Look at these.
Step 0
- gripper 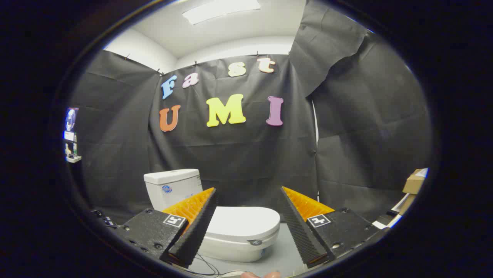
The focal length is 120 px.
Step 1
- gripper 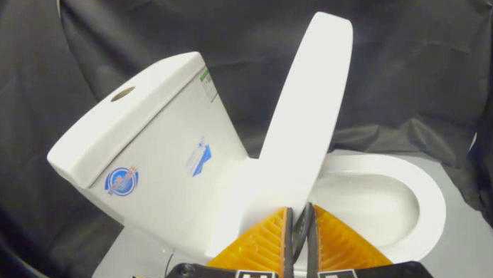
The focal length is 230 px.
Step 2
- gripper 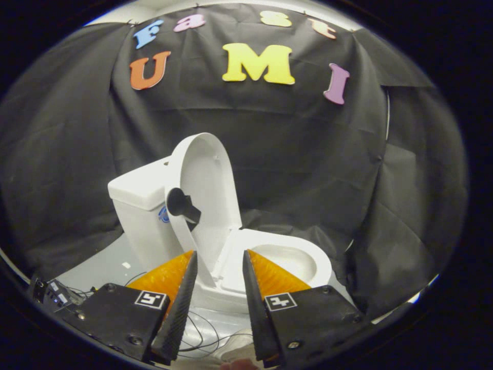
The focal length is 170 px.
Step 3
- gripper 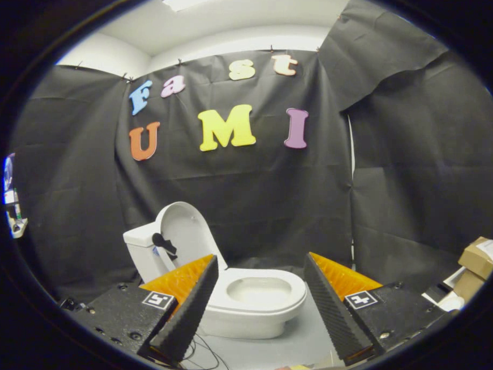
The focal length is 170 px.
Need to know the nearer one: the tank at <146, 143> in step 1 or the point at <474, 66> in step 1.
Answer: the tank at <146, 143> in step 1
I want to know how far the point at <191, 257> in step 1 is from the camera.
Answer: approximately 36 centimetres
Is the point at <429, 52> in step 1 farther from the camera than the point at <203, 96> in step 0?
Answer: no
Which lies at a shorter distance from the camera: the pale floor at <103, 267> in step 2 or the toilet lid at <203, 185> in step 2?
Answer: the toilet lid
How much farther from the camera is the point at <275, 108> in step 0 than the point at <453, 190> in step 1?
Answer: 48 centimetres
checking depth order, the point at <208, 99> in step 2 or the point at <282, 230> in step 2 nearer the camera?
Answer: the point at <208, 99> in step 2
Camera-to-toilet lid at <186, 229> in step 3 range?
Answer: approximately 70 centimetres
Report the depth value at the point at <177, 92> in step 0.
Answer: approximately 128 centimetres
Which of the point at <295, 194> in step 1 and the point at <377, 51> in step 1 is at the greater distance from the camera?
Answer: the point at <377, 51> in step 1
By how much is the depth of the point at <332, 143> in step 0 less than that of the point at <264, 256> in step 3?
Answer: 47 centimetres
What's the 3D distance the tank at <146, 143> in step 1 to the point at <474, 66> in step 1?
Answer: approximately 115 centimetres
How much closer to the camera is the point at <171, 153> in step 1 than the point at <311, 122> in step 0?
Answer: 61 centimetres
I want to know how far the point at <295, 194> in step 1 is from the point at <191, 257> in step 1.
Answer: approximately 33 centimetres
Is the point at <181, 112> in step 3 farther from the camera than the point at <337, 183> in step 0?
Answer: yes
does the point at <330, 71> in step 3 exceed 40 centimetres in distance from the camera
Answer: yes
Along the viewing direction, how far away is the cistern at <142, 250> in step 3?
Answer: approximately 43 centimetres
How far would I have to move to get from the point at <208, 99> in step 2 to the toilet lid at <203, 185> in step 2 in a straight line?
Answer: approximately 75 centimetres
